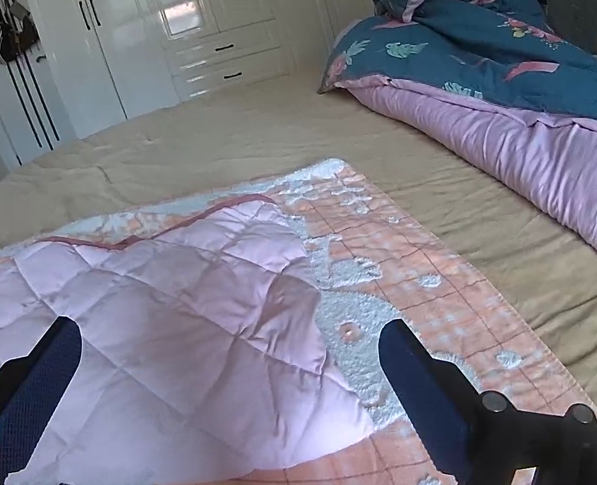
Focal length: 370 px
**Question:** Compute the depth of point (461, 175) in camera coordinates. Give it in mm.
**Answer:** Roughly 580 mm from the viewpoint.

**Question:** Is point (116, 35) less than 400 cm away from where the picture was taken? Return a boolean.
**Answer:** true

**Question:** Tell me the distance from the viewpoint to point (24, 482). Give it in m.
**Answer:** Point (24, 482) sits about 0.209 m away.

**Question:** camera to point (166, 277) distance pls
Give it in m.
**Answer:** The depth is 0.319 m.

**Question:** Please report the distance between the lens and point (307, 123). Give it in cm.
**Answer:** About 92.7 cm from the camera.

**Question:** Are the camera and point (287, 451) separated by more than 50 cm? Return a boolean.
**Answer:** false

